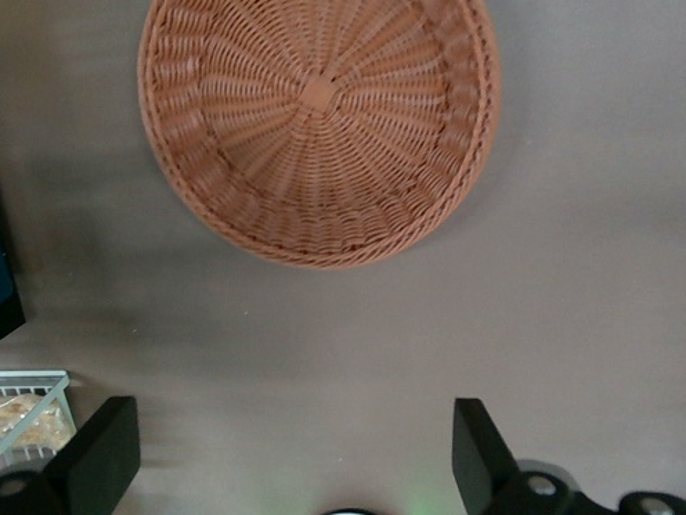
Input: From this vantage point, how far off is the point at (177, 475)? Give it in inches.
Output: 26.8 in.
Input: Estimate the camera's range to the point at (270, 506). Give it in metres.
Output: 0.681 m.
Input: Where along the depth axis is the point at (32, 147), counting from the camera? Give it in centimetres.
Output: 52.9 cm.
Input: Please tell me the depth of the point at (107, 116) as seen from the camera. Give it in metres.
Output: 0.507 m.
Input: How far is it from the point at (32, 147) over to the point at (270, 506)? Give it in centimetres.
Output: 49.8 cm.
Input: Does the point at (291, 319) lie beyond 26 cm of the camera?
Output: Yes.
